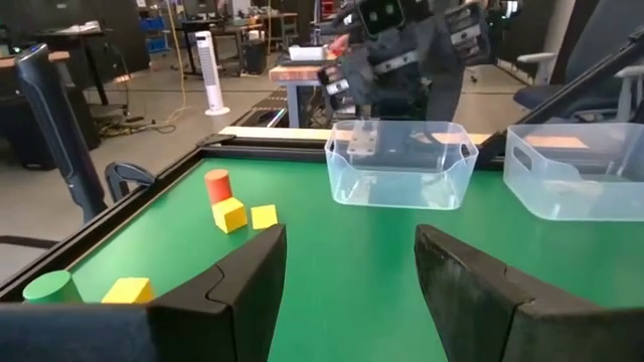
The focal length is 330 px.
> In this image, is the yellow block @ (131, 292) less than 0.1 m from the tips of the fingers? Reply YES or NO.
NO.
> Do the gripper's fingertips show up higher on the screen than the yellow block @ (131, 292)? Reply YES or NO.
YES.
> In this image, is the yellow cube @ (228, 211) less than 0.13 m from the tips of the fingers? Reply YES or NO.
NO.
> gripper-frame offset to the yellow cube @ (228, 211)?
0.127 m to the left, 0.113 m down, 0.266 m forward.
